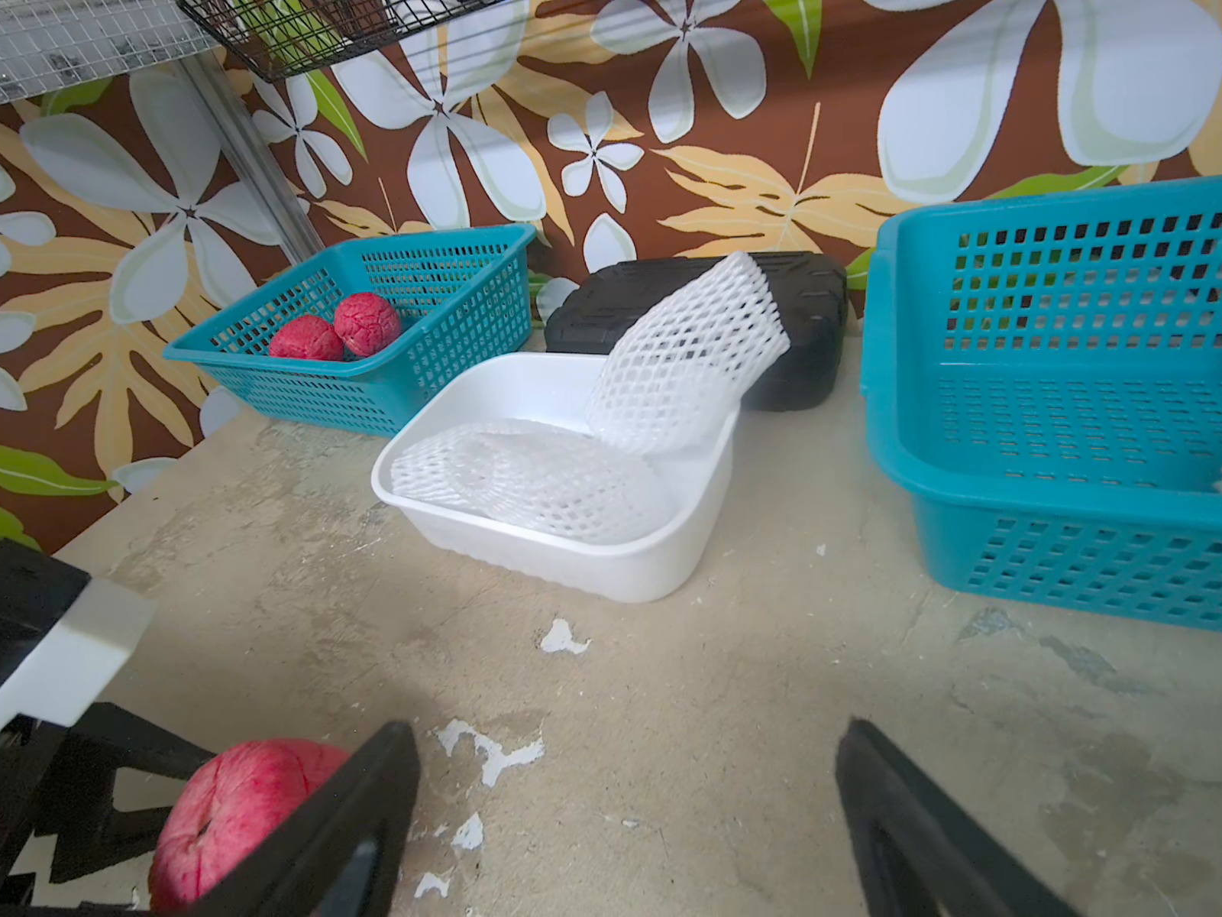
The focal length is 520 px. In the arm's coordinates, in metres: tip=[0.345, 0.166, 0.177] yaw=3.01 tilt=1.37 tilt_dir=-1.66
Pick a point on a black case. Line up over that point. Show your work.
Black case: pixel (624, 288)
Where the gripper would land: below the picture
Gap right in the picture ≈ -0.021 m
Gap up in the picture ≈ 0.415 m
Picture right, in the arm's axes = (cos(yaw), sin(yaw)) = (cos(3.01), sin(3.01)) = (-0.991, 0.131)
Picture up, in the arm's axes = (-sin(yaw), cos(yaw)) = (-0.131, -0.991)
Move = gap right × picture right + gap up × picture up = -0.021 × (-0.991, 0.131) + 0.415 × (-0.131, -0.991) = (-0.034, -0.414) m
New position = tip + move = (0.345, 0.166) + (-0.034, -0.414) = (0.311, -0.248) m
Length of the move = √((-0.034)² + (-0.414)²) = 0.415 m
Lined up before the move (within 0.02 m)? 0.415 ≥ 0.02, so no
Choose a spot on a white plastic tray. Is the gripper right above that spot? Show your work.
White plastic tray: pixel (538, 387)
Where the gripper would land: below the picture
Gap right in the picture ≈ -0.102 m
Gap up in the picture ≈ 0.331 m
Picture right, in the arm's axes = (cos(yaw), sin(yaw)) = (cos(3.01), sin(3.01)) = (-0.991, 0.131)
Picture up, in the arm's axes = (-sin(yaw), cos(yaw)) = (-0.131, -0.991)
Move = gap right × picture right + gap up × picture up = -0.102 × (-0.991, 0.131) + 0.331 × (-0.131, -0.991) = (0.058, -0.341) m
New position = tip + move = (0.345, 0.166) + (0.058, -0.341) = (0.403, -0.175) m
Length of the move = √(0.058² + (-0.341)²) = 0.346 m
Lined up (within 0.02 m)? 0.346 ≥ 0.02, so no
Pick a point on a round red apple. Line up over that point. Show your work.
Round red apple: pixel (253, 785)
Where the gripper would land: below the picture
Gap right in the picture ≈ -0.160 m
Gap up in the picture ≈ 0.035 m
Picture right, in the arm's axes = (cos(yaw), sin(yaw)) = (cos(3.01), sin(3.01)) = (-0.991, 0.131)
Picture up, in the arm's axes = (-sin(yaw), cos(yaw)) = (-0.131, -0.991)
Move = gap right × picture right + gap up × picture up = -0.160 × (-0.991, 0.131) + 0.035 × (-0.131, -0.991) = (0.154, -0.056) m
New position = tip + move = (0.345, 0.166) + (0.154, -0.056) = (0.499, 0.110) m
Length of the move = √(0.154² + (-0.056)²) = 0.164 m
Lined up before the move (within 0.02 m)? 0.164 ≥ 0.02, so no
